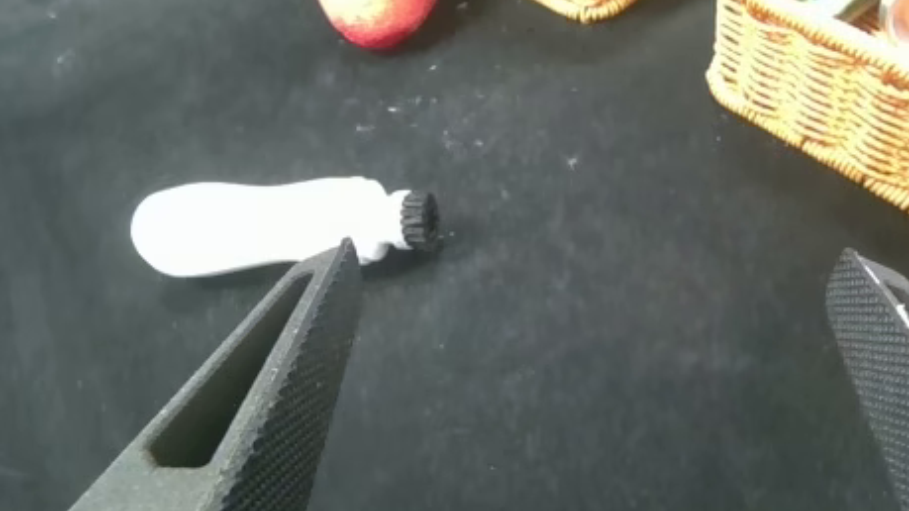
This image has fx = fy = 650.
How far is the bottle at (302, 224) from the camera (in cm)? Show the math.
True span ≈ 15.1 cm
Opposite edges: (131, 232), (438, 219)
Span in pixels = √((438 − 131)² + (232 − 219)²) = 307 px
Depth = focal length × true span / span in pixels = 650 × 15.1 / 307 = 32.0 cm
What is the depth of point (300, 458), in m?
0.099
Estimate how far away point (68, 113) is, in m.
0.423
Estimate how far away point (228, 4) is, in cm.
45.6
